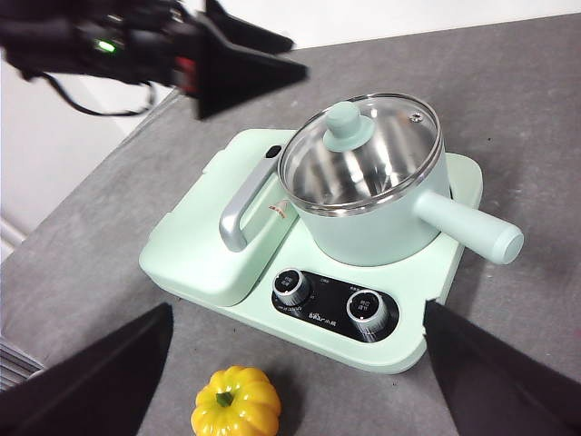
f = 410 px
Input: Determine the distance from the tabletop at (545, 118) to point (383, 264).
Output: 12.0 inches
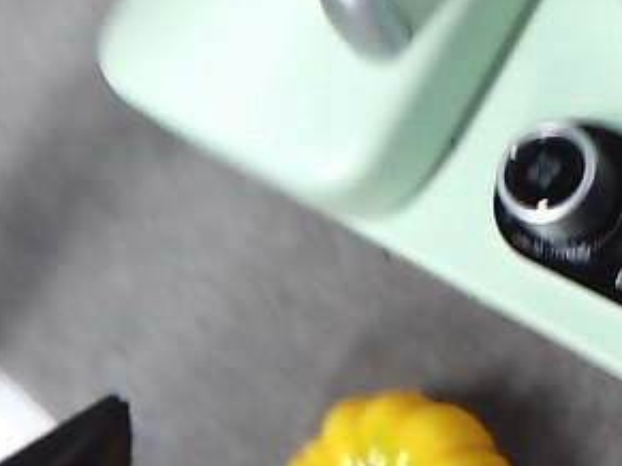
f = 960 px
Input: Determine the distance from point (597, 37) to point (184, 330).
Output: 9.2 inches
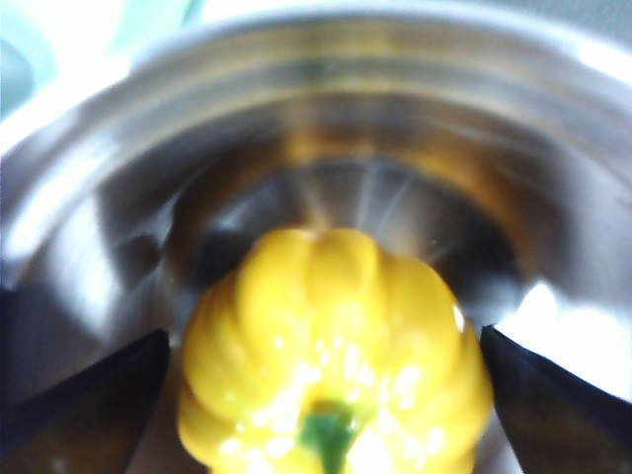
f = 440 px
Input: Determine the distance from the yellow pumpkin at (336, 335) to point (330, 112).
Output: 3.3 inches
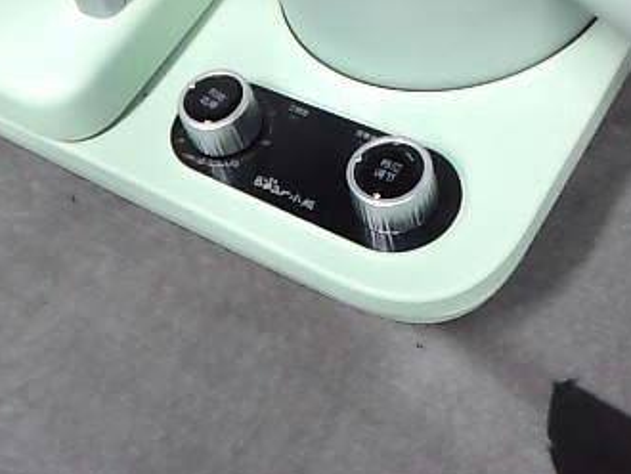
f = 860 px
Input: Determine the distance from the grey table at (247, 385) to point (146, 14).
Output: 6.8 inches
